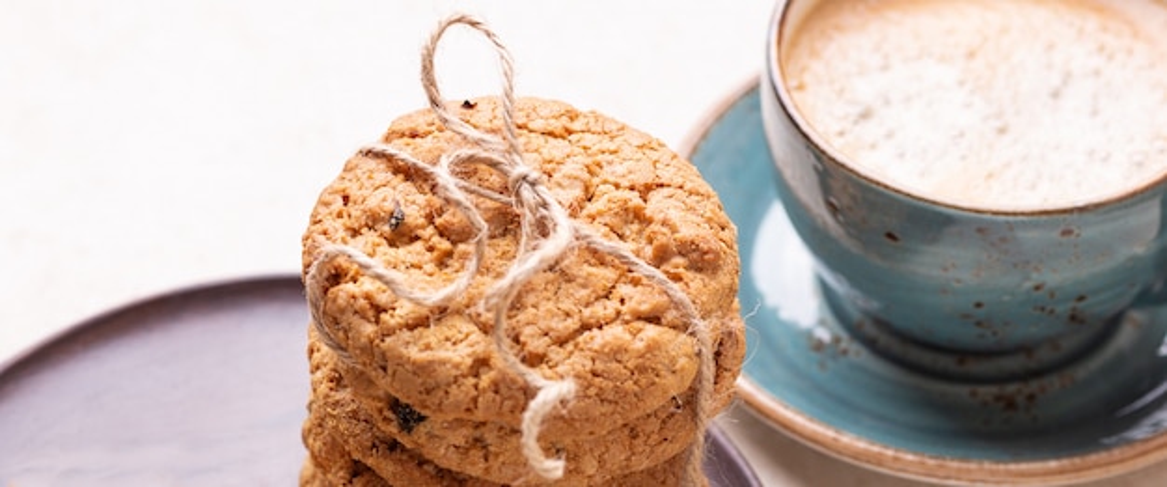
Q: Find the depth of the top cookie near (560,299).
A: 0.344 m
Q: Which one is farther, camera-wise: pixel (368,320) or pixel (127,353)?
A: pixel (127,353)
Q: What depth does the camera see pixel (836,222) at?
A: 0.450 m
Q: Can you tell how far pixel (25,372) is from the camera?
A: 0.448 m
Q: How far is pixel (836,222) from the top cookie near (560,299)?
A: 0.121 m
Q: How far is it from pixel (25,372) over to pixel (368,320)?
A: 0.135 m
